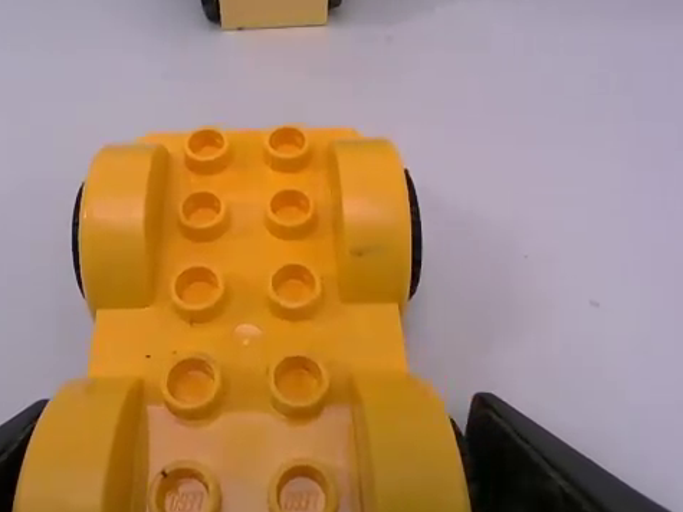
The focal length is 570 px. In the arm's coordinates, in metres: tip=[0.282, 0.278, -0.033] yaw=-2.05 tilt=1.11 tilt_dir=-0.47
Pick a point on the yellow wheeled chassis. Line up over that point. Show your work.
Yellow wheeled chassis: at (250, 302)
Going straight down, the gripper lands at: (266, 430)
Offset right in the image ≈ -0.002 m
Offset up in the image ≈ 0.017 m
Image right, in the arm's axes = (cos(yaw), sin(yaw)) = (cos(-2.05), sin(-2.05)) = (-0.461, -0.887)
Image up, in the arm's axes = (-sin(yaw), cos(yaw)) = (0.887, -0.461)
Move = offset right * image right + offset up * image up = -0.002 * (-0.461, -0.887) + 0.017 * (0.887, -0.461) = (0.016, -0.006) m
Goal = tip + move = (0.282, 0.278) + (0.016, -0.006) = (0.298, 0.272) m
Distance to move = sqrt(0.016^2 + (-0.006)^2) = 0.017 m
Lined up to begin with (within 0.02 m)? 0.017 < 0.02, so yes
